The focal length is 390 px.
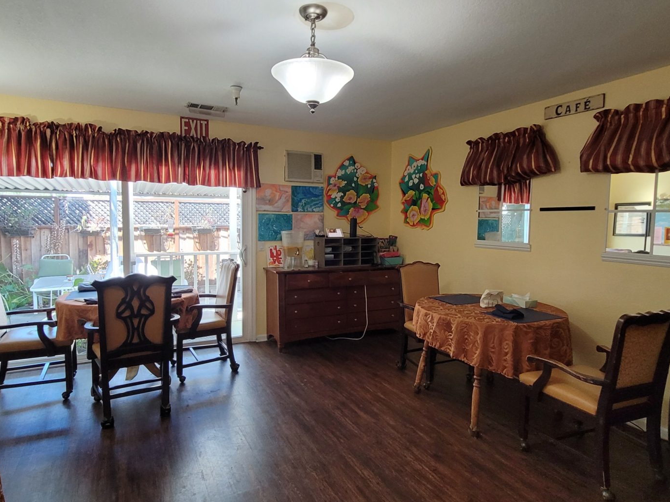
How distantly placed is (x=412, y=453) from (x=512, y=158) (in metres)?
2.54

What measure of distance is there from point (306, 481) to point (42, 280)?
330cm

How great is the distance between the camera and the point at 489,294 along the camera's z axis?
2979 mm

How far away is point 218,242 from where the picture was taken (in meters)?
4.45

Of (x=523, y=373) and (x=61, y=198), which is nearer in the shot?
(x=523, y=373)

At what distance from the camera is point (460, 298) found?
3319 mm

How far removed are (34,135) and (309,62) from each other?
2831 millimetres

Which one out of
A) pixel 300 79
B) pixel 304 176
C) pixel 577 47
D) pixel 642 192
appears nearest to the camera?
pixel 300 79

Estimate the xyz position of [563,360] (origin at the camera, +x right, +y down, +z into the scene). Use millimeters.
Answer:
(1503, 724, 2570)

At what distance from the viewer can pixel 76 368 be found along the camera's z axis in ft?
11.1

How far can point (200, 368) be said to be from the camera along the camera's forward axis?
12.0 feet

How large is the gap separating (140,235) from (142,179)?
0.65 metres

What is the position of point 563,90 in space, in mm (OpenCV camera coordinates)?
(1789, -1256, 3065)

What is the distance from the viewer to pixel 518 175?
342cm

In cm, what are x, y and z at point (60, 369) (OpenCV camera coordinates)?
(-254, 109, 356)

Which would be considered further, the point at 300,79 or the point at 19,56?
the point at 19,56

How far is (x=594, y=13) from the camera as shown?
1.97m

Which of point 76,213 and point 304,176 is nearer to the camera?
point 76,213

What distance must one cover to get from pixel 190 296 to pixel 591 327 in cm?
322

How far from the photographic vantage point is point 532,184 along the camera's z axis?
343 centimetres

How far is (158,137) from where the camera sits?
3765 mm

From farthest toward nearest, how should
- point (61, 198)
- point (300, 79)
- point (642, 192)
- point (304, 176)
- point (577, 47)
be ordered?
point (304, 176) > point (61, 198) > point (642, 192) > point (577, 47) > point (300, 79)

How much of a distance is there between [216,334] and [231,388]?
559 millimetres
